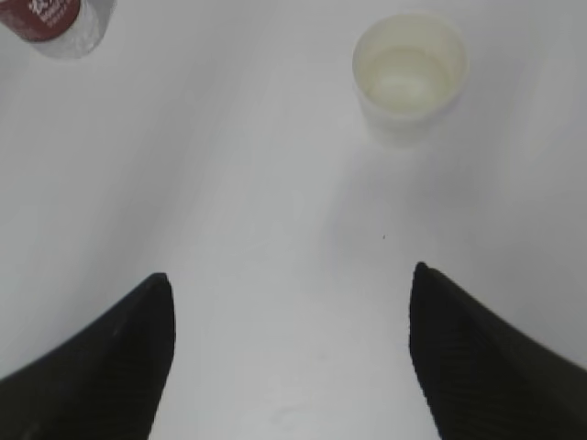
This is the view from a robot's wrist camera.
Q1. Homework: in the wrist camera image, how far above or below the gripper axis is the bottle? (Unit: cm) Roughly is fine. Just the number. Count down as positive.
A1. -5

Q2. how much do i slide the jaws over and up or down so they're lined up on the white paper cup
(Unit: cm) Roughly is fine. Just the number. Use signs: + is right and down.
A2. [9, -3]

Q3. Left or right: where is the bottle relative to the jaws?
A3. left

